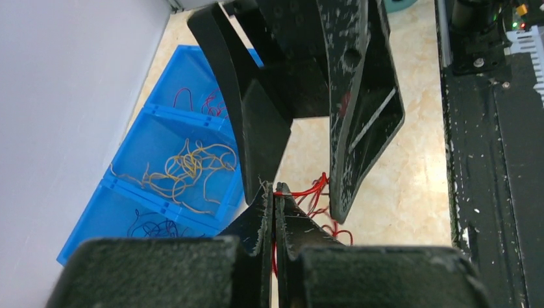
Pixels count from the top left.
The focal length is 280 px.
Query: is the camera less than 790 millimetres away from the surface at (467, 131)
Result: yes
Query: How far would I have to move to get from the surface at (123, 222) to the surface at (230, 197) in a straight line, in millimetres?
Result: About 249 millimetres, straight-line.
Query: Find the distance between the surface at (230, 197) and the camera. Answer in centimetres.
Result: Close to 46.0 centimetres.
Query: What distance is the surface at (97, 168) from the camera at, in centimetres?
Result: It's about 68.8 centimetres away.
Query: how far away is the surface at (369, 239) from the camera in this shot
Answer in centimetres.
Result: 40.6 centimetres, roughly.
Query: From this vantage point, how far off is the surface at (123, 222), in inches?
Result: About 21.7 inches.
